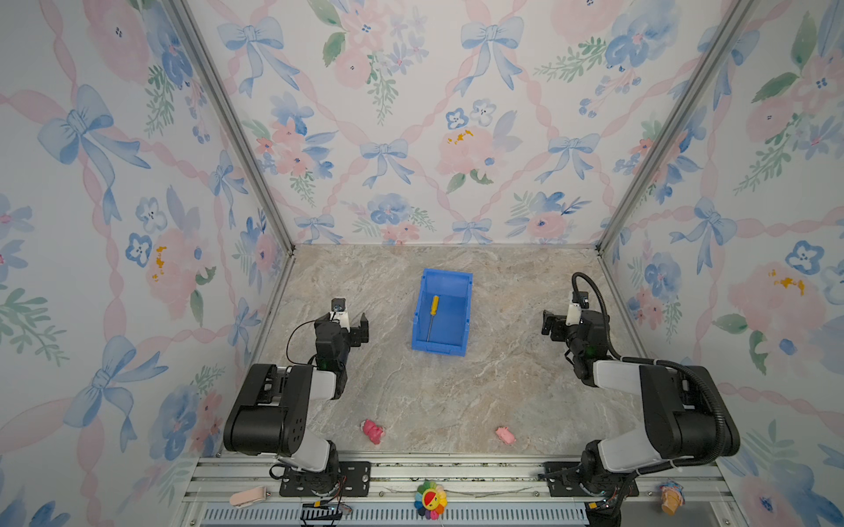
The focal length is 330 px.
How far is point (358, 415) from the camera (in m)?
0.85
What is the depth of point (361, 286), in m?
1.11
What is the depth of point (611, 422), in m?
0.84
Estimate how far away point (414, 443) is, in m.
0.81
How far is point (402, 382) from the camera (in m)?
0.91
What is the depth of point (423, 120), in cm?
91.0
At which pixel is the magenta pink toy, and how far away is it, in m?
(375, 433), 0.791 m
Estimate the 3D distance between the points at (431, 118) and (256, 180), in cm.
56.3
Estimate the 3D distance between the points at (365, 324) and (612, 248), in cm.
94.2
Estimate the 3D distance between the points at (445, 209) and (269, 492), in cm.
92.7
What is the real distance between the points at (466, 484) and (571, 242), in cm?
91.1
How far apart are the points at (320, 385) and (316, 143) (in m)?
0.69
